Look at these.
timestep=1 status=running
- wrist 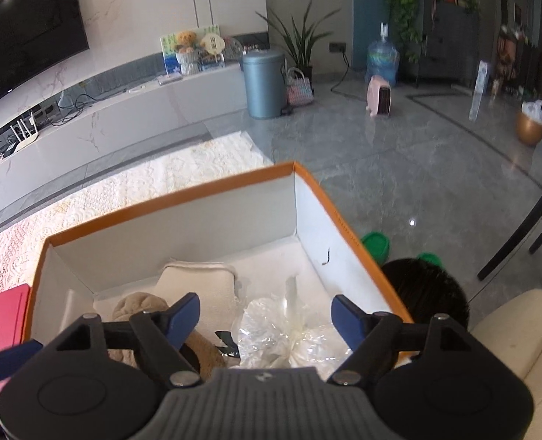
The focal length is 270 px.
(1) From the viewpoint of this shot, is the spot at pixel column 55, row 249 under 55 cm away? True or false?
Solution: true
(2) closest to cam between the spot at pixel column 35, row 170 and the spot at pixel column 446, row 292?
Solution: the spot at pixel column 446, row 292
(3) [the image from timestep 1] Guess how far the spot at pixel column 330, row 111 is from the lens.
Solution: 163 cm
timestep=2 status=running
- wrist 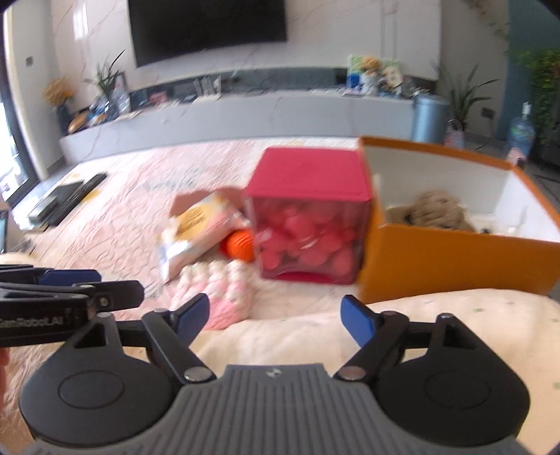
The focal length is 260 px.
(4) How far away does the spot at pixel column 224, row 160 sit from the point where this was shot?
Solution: 57 cm
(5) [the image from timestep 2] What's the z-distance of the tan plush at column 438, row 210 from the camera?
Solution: 25 cm
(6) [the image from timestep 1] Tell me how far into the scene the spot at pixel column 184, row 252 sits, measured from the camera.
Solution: 29 cm
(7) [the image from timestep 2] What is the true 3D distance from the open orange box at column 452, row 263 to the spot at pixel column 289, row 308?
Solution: 17 cm
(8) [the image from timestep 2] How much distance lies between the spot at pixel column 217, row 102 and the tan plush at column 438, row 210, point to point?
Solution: 172 cm
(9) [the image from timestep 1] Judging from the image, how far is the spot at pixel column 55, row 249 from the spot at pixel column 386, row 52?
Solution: 243 cm
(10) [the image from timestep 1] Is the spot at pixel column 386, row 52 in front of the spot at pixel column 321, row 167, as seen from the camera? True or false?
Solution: false
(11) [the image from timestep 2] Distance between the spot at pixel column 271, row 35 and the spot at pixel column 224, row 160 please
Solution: 144 cm
